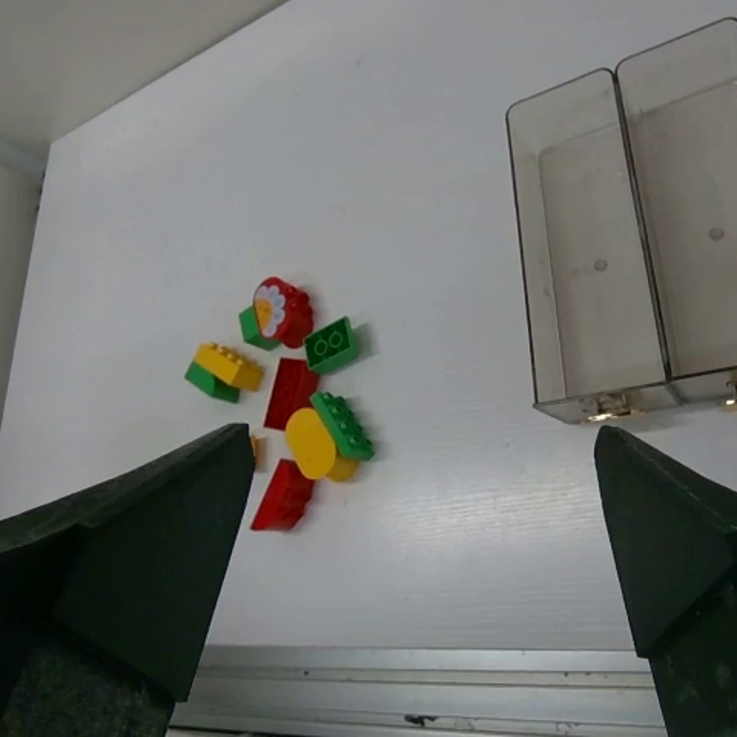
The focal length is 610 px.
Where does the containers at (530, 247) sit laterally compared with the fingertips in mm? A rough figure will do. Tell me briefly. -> About 64 millimetres right, I think.
